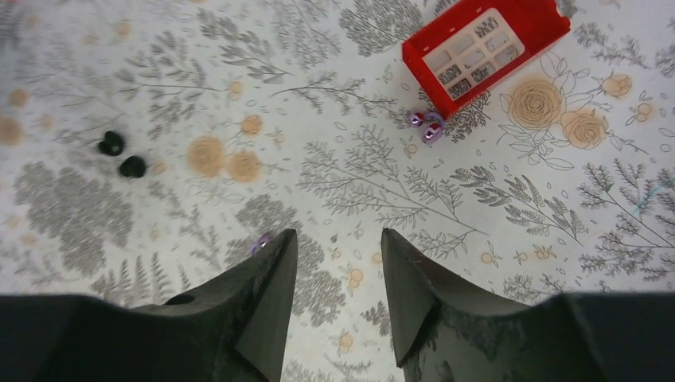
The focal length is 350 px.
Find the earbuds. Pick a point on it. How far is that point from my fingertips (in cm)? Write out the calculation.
Where the fingertips would meet: at (338, 237), depth ≈ 14.9 cm
Earbuds: at (132, 167), depth ≈ 33.3 cm
Ahead = object depth - fingertip depth = 33.3 - 14.9 = 18.4 cm
Right of the fingertips ≈ -20.2 cm
Down from the fingertips ≈ -4.5 cm
Distance = √(ahead² + right² + down²) = √(18.4² + (-20.2)² + (-4.5)²) = 27.7 cm
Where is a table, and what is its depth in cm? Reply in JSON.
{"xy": [509, 274], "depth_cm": 27.5}
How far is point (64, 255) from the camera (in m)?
0.362
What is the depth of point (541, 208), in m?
0.269
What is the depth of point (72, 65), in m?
0.353
